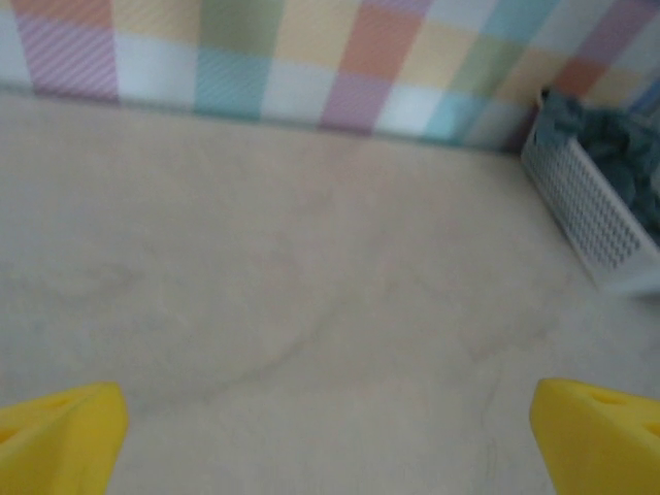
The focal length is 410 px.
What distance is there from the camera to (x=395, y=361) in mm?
383

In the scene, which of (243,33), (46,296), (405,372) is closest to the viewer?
(46,296)

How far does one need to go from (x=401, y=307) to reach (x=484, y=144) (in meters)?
0.421

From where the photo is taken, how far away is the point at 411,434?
1.127 feet

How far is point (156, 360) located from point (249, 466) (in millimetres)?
108

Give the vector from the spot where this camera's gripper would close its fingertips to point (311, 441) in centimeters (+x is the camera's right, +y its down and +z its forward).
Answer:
(-1.0, 11.6, 22.2)

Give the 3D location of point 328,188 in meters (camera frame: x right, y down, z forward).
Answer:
(0.005, -0.075, 0.501)

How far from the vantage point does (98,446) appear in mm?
84

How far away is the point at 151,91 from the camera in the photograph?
1.606 ft

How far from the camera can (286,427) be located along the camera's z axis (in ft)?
1.039

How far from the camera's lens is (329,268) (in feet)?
1.397

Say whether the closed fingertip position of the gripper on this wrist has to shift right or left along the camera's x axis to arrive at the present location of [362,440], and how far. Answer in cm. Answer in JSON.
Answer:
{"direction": "right", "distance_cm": 3.0}

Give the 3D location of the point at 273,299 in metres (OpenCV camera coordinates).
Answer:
(-0.047, 0.048, 0.383)

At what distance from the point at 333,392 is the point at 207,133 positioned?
13.31 inches

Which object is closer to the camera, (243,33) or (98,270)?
(98,270)

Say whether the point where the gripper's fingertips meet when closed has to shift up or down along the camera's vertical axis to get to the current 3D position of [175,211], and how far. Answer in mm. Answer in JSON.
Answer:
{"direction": "up", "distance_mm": 73}

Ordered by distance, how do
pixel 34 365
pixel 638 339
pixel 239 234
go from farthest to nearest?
pixel 638 339, pixel 239 234, pixel 34 365

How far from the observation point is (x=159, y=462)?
27.6 centimetres

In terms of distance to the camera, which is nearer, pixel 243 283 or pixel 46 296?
pixel 46 296

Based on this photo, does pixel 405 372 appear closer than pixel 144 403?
No

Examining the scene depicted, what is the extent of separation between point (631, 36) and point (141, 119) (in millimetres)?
698

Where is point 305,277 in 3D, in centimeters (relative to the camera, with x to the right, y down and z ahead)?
(-1.9, 2.9, 40.9)

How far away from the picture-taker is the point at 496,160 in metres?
0.674

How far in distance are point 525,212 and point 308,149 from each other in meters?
0.339

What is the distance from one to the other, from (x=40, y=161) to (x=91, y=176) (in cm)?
4.9

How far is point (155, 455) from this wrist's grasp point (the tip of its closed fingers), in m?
0.245

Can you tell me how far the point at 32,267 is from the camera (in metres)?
0.330
